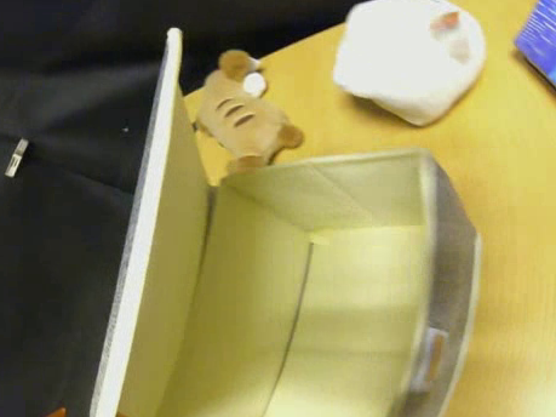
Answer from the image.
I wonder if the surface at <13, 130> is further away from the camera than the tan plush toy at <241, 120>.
Yes
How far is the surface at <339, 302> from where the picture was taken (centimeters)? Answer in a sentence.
I'd say 39.6 cm.
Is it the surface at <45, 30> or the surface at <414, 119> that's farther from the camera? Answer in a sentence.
My answer is the surface at <45, 30>.
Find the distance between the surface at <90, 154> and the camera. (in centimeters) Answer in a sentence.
The surface at <90, 154> sits about 94.0 cm away.
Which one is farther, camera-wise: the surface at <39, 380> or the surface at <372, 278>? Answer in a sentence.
The surface at <39, 380> is more distant.
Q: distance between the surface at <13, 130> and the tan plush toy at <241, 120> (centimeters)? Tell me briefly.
Somewhere around 63.7 cm.
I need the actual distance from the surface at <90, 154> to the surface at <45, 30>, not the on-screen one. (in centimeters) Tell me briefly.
About 42.2 cm.
